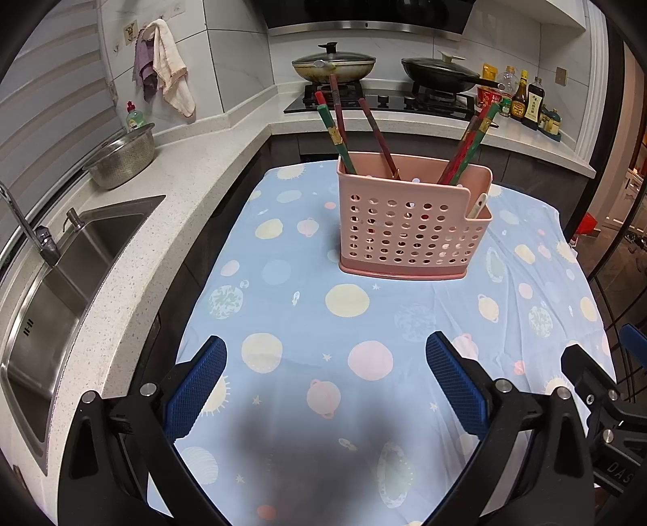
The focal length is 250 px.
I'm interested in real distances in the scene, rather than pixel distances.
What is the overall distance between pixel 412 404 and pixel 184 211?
1.392ft

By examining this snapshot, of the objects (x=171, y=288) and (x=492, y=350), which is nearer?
(x=492, y=350)

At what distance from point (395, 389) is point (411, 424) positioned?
0.043 meters

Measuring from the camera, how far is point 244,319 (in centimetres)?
29.2

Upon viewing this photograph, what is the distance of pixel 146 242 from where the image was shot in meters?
0.317

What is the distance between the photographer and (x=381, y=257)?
0.305 metres

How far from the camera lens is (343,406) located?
22.0 centimetres

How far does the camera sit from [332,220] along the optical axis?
0.402 metres

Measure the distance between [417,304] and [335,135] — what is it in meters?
0.216

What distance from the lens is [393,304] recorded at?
29.4cm

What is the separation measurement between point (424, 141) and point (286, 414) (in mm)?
753

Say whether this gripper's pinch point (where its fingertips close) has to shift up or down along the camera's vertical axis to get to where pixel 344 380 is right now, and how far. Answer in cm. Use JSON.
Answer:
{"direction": "down", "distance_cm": 8.7}

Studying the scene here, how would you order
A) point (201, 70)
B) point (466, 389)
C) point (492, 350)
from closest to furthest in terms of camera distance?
point (466, 389), point (492, 350), point (201, 70)

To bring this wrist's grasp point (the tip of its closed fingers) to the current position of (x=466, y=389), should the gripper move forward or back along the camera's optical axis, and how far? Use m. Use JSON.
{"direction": "back", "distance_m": 0.061}

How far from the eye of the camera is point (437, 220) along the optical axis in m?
0.244

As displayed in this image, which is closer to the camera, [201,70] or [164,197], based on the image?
[164,197]

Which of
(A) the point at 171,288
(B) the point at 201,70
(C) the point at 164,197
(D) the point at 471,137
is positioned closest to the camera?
(D) the point at 471,137

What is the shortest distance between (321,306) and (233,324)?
0.367ft

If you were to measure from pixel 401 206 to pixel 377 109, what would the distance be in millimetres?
626

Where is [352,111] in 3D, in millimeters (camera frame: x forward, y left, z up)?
(676, -89, 476)

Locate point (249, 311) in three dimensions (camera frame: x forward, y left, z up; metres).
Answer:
(0.299, 0.094, -0.062)

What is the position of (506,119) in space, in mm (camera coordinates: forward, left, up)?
(745, -810, 636)

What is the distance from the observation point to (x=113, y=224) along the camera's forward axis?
0.428m

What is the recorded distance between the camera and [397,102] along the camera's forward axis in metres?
0.739

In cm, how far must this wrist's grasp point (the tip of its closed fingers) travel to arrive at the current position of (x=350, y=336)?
15.2

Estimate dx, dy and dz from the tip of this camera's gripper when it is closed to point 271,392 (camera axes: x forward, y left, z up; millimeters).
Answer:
(102, 55, -102)
